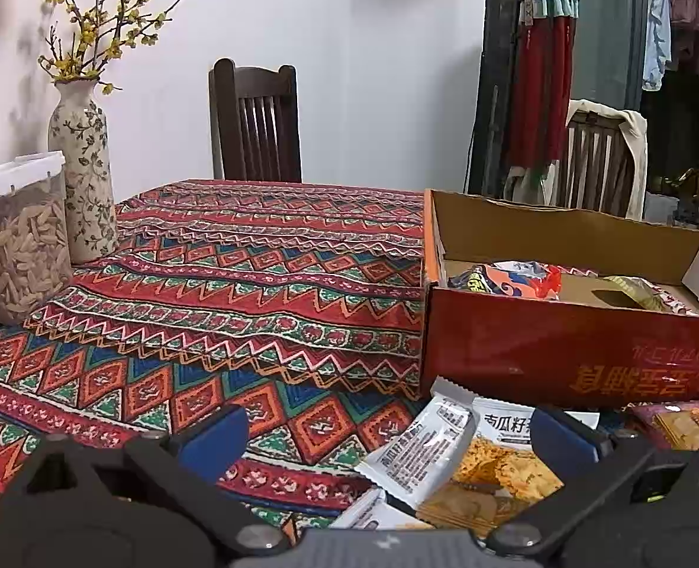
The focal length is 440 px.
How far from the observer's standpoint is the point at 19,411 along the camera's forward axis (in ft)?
0.67

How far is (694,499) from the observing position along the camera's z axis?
53 mm

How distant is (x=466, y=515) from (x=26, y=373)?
28.3 cm

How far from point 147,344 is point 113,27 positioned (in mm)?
342

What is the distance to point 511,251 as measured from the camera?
0.42m

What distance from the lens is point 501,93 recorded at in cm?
155.1

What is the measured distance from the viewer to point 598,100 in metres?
1.72

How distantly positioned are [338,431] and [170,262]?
0.899ft

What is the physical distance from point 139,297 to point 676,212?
13.354ft

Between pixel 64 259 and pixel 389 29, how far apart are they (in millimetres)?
1747

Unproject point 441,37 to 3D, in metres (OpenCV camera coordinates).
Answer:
(0.369, -1.062, 1.659)

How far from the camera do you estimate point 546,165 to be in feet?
4.68

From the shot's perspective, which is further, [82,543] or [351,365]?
[351,365]

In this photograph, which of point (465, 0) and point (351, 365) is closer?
point (351, 365)

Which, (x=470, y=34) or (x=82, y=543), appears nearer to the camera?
(x=82, y=543)

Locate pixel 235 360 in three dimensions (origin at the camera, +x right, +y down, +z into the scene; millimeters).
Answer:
(-71, 46, 266)

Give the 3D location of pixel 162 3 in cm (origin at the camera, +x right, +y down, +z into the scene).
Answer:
(-31.8, -45.8, 57.3)

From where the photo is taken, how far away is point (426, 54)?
1.70 meters

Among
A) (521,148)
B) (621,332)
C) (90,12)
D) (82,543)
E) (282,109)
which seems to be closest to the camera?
(82,543)

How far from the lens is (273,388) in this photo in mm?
246

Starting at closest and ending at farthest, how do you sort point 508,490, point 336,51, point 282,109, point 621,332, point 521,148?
point 508,490 < point 621,332 < point 282,109 < point 521,148 < point 336,51

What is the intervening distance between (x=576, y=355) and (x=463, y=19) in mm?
1868

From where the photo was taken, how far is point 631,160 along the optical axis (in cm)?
139.1
